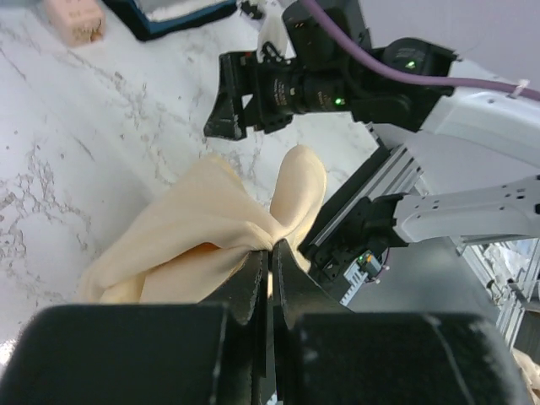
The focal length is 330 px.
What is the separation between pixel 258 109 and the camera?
0.399 meters

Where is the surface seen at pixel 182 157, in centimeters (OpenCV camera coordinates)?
(-14.9, -7.5, 53.2)

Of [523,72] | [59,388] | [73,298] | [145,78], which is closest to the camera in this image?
[59,388]

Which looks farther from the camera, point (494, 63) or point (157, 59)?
point (494, 63)

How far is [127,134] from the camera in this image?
49.8 cm

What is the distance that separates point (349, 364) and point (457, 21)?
2.410 feet

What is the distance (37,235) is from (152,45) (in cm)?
34.7

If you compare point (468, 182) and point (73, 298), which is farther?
point (468, 182)

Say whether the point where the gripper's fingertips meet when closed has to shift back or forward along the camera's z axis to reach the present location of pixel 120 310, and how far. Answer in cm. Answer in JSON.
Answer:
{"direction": "back", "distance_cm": 11.5}

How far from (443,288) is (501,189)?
42.6cm

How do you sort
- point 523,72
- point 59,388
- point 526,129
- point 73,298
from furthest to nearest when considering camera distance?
point 523,72 > point 73,298 > point 526,129 > point 59,388

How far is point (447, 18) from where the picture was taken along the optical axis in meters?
0.598

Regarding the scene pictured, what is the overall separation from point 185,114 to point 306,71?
27.0 cm

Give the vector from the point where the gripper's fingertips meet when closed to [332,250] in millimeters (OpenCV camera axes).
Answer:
(109, 69, 475)

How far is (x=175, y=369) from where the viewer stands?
3.0 cm

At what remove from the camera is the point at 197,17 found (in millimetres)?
573

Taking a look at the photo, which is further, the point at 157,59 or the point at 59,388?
the point at 157,59

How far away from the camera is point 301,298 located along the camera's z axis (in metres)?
0.082

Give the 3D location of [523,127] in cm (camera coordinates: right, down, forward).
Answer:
(21.9, -6.7, 28.8)

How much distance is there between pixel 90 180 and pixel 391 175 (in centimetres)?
61.2

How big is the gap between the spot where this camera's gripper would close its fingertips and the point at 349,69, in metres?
0.235

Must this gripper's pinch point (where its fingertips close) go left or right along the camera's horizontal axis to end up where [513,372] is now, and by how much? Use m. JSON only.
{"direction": "right", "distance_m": 0.024}

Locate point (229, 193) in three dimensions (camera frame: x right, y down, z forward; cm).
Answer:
(-2.1, -0.5, 15.3)

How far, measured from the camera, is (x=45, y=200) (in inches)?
16.86

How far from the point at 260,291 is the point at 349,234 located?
0.551 m

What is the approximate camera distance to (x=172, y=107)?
0.543 metres

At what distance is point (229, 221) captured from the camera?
0.466 feet
